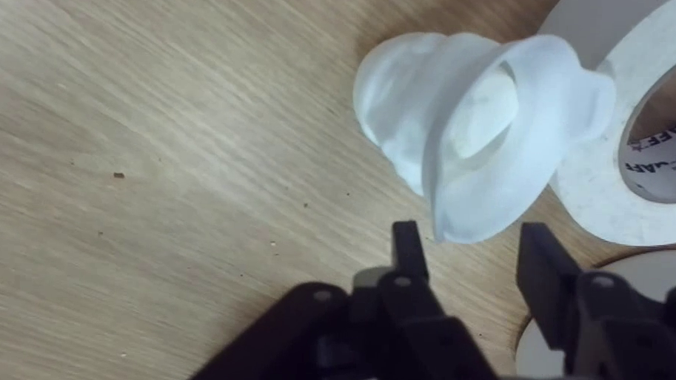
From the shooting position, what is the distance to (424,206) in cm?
29.3

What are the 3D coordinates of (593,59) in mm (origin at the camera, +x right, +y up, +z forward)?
(97, 49, 199)

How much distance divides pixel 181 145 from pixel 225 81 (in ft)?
0.129

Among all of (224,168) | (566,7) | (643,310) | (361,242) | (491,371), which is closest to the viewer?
(491,371)

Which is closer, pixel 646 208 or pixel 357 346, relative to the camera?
pixel 357 346

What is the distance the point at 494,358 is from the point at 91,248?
0.278 meters

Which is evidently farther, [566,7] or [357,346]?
[566,7]

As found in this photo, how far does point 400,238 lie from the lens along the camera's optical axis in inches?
6.01

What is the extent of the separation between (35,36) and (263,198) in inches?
4.66

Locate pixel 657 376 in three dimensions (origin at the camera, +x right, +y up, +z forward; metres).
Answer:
(0.052, -0.030, 0.085)

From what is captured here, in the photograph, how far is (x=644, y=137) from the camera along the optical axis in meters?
0.278

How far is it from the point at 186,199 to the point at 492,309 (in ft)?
0.693

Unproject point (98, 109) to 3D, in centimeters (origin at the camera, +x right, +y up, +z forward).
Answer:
(-10.3, 3.5, 24.3)

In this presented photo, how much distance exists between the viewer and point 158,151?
258mm

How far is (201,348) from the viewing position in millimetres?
349

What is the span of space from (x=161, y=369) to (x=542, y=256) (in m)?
0.285

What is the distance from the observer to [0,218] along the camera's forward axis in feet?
0.898

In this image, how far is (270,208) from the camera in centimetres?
28.5

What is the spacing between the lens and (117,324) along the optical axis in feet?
1.069

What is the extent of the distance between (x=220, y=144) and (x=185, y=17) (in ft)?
0.198

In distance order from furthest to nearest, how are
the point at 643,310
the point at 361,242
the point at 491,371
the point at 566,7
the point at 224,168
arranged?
1. the point at 361,242
2. the point at 224,168
3. the point at 566,7
4. the point at 643,310
5. the point at 491,371

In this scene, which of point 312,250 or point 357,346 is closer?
point 357,346

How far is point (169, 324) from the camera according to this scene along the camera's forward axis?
13.02 inches
